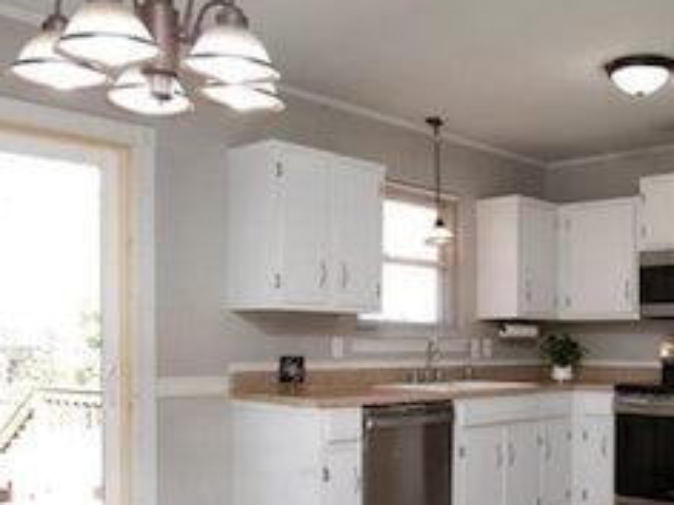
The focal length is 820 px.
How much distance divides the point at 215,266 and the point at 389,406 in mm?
1158

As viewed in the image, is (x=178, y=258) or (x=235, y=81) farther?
(x=178, y=258)

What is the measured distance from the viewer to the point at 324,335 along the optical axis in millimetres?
4905

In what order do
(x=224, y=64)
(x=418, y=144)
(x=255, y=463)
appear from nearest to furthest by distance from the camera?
(x=224, y=64) → (x=255, y=463) → (x=418, y=144)

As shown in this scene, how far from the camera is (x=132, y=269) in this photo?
4162 millimetres

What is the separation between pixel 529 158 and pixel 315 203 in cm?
245

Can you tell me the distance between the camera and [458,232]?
5.80 metres

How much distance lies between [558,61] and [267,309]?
1974mm

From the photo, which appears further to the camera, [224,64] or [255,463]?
[255,463]

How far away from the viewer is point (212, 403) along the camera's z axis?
437 cm

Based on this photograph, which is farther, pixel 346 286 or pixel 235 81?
pixel 346 286

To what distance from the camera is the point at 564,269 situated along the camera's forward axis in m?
5.84

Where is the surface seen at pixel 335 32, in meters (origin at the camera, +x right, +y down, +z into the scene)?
(0.03, -0.97, 3.93)

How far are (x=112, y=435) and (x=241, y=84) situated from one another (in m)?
2.40

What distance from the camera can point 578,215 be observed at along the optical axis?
5.80 metres

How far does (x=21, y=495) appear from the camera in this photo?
4.49 meters

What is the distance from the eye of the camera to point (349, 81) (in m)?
4.64

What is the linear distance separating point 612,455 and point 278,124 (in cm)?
282

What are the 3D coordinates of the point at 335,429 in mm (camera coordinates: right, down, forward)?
(12, 857, 3956)

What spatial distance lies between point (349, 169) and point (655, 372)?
265 centimetres

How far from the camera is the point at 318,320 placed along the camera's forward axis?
487 cm

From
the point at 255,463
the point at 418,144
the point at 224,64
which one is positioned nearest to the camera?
the point at 224,64

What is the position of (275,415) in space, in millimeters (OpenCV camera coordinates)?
(-279, 822, 4167)
